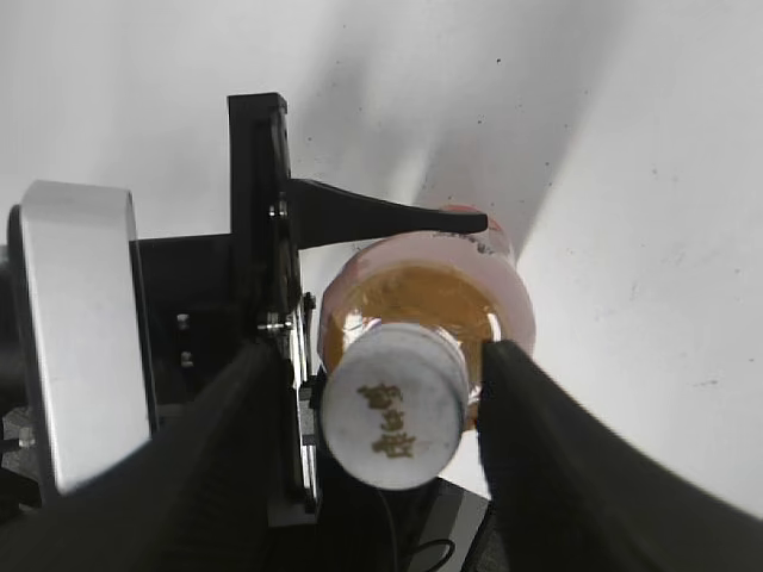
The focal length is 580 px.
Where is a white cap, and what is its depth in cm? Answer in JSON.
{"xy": [394, 405], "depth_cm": 10.3}
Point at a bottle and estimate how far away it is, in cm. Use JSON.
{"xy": [411, 309], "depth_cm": 14.1}
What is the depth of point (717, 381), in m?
0.309
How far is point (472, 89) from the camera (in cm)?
30.3
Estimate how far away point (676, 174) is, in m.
0.291
